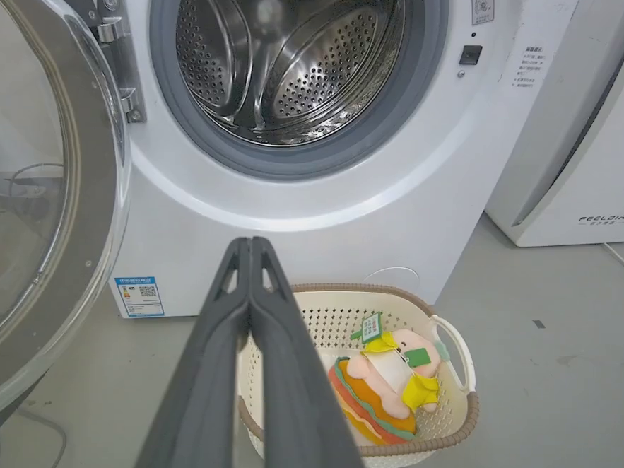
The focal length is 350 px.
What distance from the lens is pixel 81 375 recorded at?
0.545m

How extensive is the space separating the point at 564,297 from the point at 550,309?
60 millimetres

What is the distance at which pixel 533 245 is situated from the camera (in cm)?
93.3

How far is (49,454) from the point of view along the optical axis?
1.472 ft

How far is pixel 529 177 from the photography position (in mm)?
871

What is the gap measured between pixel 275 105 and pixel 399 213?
422 millimetres

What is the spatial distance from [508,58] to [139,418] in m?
0.708

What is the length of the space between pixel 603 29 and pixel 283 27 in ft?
1.902

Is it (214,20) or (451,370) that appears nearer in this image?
(451,370)

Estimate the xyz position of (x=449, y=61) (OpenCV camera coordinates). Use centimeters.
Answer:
(16.4, -20.8, 43.7)

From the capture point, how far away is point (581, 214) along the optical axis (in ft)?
2.860

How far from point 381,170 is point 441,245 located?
7.35 inches

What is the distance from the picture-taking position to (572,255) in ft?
3.084

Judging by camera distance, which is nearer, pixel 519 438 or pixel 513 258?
pixel 519 438

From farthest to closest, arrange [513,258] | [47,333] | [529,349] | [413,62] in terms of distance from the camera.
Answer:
1. [513,258]
2. [529,349]
3. [413,62]
4. [47,333]

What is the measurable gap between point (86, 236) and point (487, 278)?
0.830 m

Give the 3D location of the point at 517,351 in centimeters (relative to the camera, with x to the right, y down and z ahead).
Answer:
(37.9, 21.9, 70.4)

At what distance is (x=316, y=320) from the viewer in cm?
58.8

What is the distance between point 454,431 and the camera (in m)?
0.439

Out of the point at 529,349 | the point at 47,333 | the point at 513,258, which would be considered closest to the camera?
the point at 47,333

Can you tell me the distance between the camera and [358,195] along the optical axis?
0.536m

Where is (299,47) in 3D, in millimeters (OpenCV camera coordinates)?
(-27, -387, 708)

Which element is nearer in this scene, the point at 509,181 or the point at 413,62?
the point at 413,62
